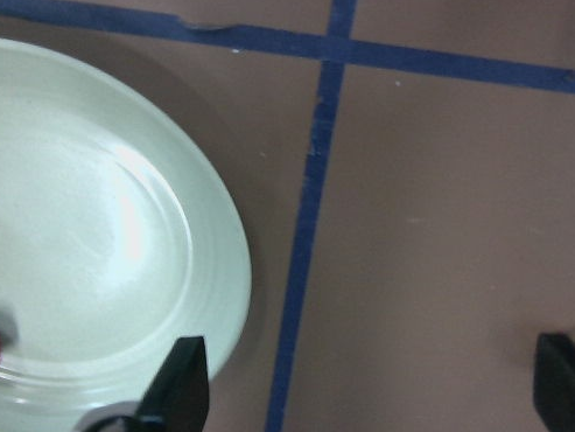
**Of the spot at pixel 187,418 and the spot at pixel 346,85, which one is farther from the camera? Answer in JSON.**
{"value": "spot at pixel 346,85"}

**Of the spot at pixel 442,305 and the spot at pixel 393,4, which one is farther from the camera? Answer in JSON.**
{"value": "spot at pixel 442,305"}

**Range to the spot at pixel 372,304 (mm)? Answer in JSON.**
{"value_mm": 274}

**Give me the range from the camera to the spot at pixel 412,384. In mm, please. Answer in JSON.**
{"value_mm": 297}

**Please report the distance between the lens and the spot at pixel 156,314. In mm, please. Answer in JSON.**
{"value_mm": 269}

